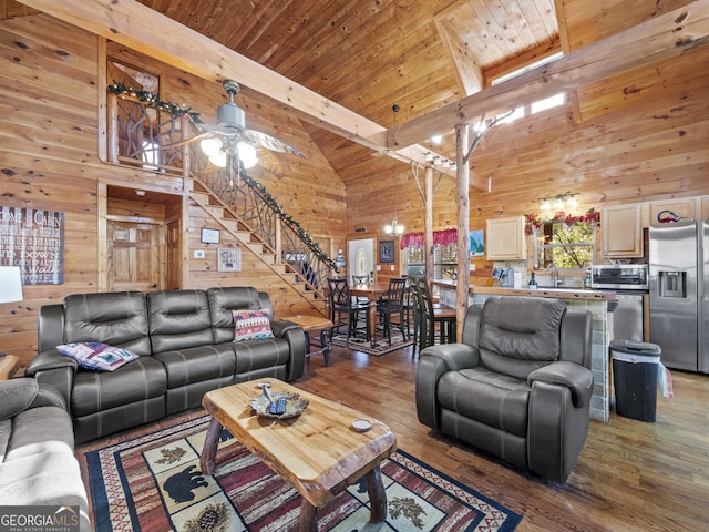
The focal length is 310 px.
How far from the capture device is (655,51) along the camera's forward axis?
95.1 inches

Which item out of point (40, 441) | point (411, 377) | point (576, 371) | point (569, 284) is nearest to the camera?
point (40, 441)

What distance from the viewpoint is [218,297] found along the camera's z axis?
3.66 m

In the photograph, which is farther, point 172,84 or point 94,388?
point 172,84

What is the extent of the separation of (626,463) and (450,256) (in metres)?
5.46

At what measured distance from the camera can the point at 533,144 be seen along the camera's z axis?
19.2 feet

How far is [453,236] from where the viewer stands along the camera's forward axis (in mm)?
6949

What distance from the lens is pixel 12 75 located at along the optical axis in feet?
12.4

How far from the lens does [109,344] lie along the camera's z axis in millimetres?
2885

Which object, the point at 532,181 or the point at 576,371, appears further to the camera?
the point at 532,181

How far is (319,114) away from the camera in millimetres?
3369

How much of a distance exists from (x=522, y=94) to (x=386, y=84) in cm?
395

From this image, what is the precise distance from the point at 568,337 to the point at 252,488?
2.39 metres

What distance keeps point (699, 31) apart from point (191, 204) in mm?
5858

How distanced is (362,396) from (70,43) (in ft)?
19.1

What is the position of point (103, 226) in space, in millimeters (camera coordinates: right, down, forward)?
(-3463, -543, 4332)

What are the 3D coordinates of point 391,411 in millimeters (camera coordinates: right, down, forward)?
(339, 1332, 2871)

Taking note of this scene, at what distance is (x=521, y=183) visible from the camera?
19.9 feet

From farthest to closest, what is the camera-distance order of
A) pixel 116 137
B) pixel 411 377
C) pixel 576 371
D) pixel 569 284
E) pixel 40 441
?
pixel 569 284
pixel 116 137
pixel 411 377
pixel 576 371
pixel 40 441

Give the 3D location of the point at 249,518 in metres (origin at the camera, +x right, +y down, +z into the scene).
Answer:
(-0.55, 1.31, 1.64)

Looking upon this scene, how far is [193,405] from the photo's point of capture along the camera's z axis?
2848 millimetres

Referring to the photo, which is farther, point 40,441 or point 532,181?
point 532,181

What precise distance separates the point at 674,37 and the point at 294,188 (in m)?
7.11
